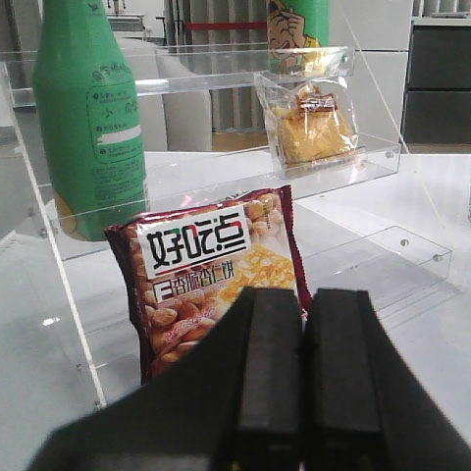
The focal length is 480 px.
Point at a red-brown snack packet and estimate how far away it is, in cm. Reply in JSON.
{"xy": [185, 260], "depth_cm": 33.3}
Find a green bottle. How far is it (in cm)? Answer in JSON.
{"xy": [83, 82], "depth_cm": 31.0}
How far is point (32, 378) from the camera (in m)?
0.366
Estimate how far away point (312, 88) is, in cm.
48.3
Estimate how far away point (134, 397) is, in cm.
7.1
